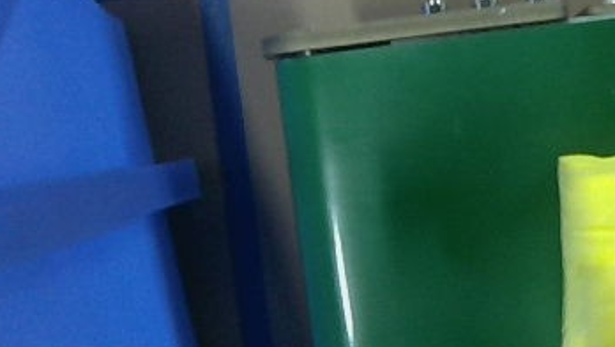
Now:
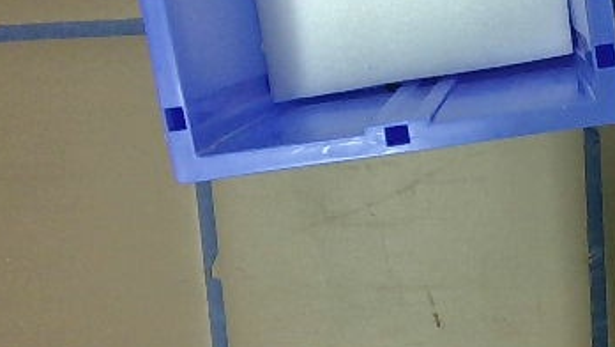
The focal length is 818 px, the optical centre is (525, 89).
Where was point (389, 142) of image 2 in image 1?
out of view
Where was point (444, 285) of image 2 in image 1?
out of view
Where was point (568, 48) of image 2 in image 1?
out of view
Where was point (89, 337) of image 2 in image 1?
out of view
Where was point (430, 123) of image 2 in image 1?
out of view
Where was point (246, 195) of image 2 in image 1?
out of view
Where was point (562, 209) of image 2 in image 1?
out of view
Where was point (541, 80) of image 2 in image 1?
out of view
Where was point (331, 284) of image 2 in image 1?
out of view
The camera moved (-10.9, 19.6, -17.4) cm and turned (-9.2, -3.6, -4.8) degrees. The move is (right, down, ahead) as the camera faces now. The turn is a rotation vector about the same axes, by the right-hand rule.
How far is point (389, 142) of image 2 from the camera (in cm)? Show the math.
Same point in image 1: out of view, so can't triangulate
Depth ~ 36.1 cm
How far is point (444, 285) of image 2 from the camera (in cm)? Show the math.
Same point in image 1: out of view, so can't triangulate
Depth ~ 52.1 cm
